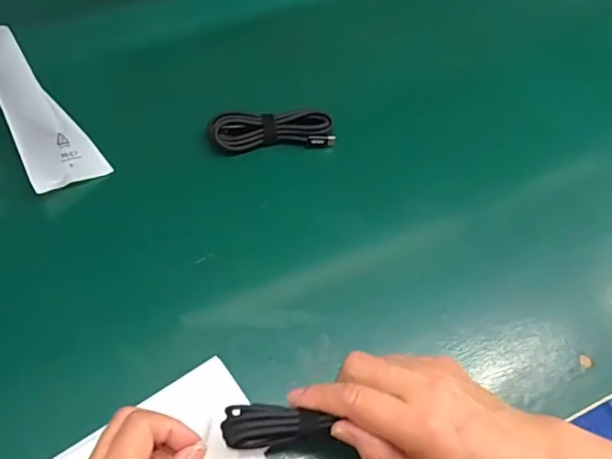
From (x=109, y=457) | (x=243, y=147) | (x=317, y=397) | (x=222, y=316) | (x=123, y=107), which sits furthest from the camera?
(x=123, y=107)

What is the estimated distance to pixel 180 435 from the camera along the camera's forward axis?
0.305 meters

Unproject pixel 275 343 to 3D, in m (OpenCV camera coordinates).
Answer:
(-0.023, 0.083, 0.385)

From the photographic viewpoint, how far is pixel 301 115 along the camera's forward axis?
47.5 cm

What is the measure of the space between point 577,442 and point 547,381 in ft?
0.317

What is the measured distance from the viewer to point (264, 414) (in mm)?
313

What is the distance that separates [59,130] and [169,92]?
0.274m

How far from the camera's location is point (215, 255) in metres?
0.416

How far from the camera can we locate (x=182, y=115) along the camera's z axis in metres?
0.681

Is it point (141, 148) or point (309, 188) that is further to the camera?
point (141, 148)

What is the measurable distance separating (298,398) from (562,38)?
63.1 centimetres

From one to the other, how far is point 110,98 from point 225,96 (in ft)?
0.482

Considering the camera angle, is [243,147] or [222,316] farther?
[243,147]

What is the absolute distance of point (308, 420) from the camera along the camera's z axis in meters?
0.311

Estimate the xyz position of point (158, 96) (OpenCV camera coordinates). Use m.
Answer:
(-0.191, -0.171, 0.668)

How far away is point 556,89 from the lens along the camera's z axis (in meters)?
0.734

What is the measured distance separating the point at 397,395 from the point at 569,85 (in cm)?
58.6

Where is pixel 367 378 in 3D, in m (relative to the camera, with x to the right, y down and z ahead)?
(0.035, 0.085, 0.304)

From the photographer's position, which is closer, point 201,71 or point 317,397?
point 317,397

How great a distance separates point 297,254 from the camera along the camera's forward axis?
42.6 cm

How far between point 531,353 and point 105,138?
51.5 centimetres

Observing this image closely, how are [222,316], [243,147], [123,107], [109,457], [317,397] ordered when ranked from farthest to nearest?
[123,107]
[243,147]
[222,316]
[317,397]
[109,457]

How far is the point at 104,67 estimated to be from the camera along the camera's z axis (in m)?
0.647
